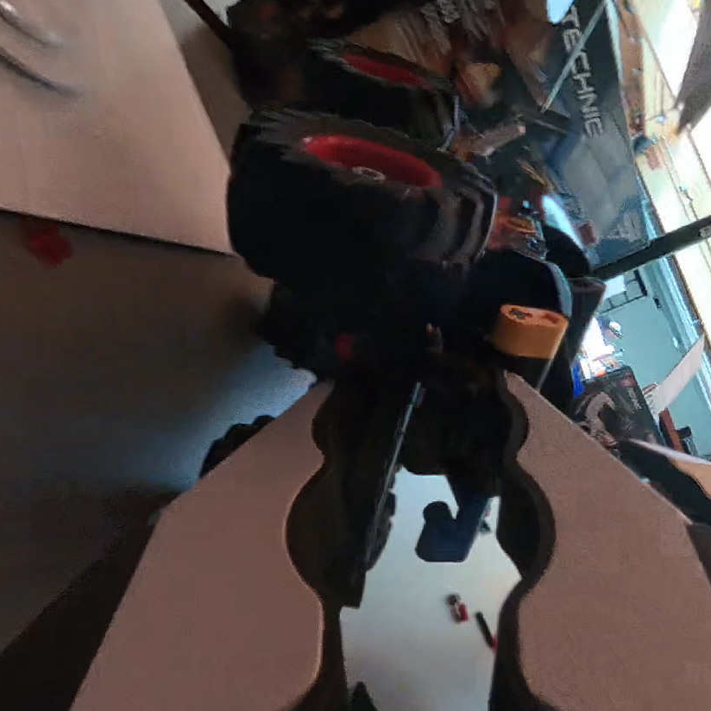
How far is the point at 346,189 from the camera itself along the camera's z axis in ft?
0.357

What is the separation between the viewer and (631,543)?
8.4 cm

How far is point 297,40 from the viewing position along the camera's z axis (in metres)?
0.401

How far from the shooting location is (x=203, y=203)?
293 mm

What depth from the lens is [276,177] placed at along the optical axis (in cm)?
10.9

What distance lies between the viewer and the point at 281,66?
400 millimetres
